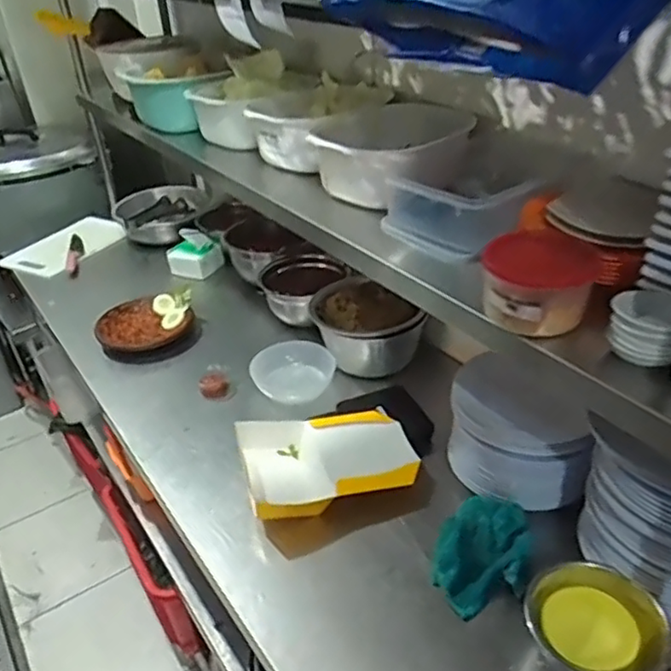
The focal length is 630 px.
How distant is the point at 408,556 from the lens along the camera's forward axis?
0.884 metres

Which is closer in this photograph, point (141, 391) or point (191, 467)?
point (191, 467)

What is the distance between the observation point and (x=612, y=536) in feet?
2.407

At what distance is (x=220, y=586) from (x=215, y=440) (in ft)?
0.967

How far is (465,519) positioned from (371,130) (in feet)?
2.460

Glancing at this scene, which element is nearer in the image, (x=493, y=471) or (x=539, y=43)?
(x=539, y=43)

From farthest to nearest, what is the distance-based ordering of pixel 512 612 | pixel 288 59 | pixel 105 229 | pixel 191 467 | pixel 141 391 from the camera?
pixel 105 229 > pixel 288 59 > pixel 141 391 > pixel 191 467 > pixel 512 612

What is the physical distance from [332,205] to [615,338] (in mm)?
517

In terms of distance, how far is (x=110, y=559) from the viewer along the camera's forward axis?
2.030 metres

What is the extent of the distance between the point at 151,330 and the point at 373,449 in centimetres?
64.2

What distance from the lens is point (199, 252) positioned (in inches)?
65.15

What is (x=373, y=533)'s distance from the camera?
2.984 feet

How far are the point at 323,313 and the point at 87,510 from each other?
139.6 cm

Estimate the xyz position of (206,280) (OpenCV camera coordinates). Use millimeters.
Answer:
(-337, -144, 1670)

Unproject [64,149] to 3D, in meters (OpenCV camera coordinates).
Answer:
(-0.937, -0.641, 2.225)

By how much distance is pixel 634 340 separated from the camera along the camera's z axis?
0.554m

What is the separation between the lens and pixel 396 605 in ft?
2.707

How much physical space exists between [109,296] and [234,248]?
1.392 ft

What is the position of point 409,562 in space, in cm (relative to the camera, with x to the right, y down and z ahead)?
(10.4, 31.8, 87.6)

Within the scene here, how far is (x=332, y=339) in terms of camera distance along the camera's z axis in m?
1.215

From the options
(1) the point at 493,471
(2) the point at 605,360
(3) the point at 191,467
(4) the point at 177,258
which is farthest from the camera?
(4) the point at 177,258

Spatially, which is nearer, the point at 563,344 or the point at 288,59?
the point at 563,344

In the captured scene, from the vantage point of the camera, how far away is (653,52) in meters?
0.769
